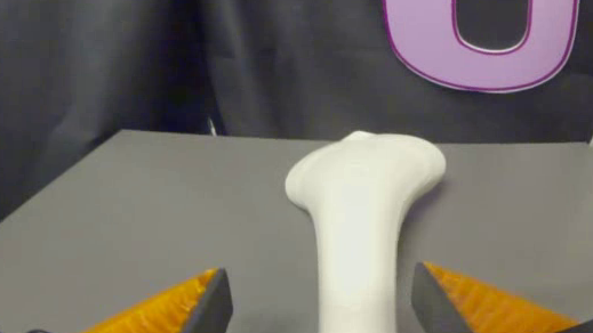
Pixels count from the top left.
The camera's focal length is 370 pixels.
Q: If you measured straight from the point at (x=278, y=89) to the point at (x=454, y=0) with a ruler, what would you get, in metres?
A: 0.336 metres.
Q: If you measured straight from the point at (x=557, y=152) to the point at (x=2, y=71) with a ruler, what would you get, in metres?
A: 0.698 metres.
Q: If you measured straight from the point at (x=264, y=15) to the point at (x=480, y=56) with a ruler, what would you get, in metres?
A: 0.350 metres.
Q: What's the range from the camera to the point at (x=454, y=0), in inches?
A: 17.8 inches.
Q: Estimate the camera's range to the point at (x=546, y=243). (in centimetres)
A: 20.3 centimetres.
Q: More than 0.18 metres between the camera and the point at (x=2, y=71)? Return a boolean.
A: True
